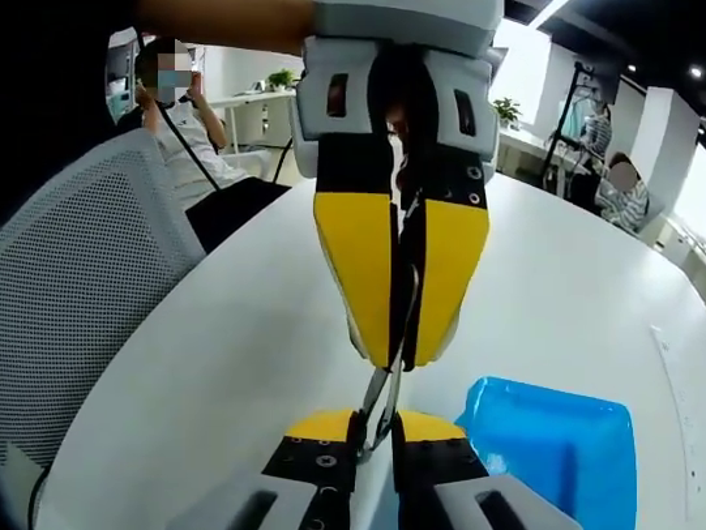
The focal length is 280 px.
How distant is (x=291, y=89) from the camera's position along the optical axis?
123.25 inches

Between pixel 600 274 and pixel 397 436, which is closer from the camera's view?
pixel 397 436

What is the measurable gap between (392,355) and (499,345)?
0.534ft

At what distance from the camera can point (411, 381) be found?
0.168 m

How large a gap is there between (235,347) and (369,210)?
15.5cm

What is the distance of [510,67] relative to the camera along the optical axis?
8.478 feet

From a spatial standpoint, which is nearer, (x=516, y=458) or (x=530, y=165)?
(x=516, y=458)

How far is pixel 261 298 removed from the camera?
0.219 m

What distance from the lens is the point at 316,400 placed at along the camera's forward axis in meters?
0.155

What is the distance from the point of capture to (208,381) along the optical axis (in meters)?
0.155

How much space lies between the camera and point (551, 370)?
6.84 inches

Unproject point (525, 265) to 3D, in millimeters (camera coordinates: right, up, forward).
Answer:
(209, 3, 290)

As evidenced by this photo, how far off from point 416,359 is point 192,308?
19.9 cm

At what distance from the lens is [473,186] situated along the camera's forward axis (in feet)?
0.268

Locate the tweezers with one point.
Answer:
(390, 397)

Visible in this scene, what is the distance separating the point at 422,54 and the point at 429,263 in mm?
88

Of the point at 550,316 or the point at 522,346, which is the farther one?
the point at 550,316

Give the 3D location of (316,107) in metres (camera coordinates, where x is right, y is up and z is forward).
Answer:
(-0.013, 0.053, 0.081)
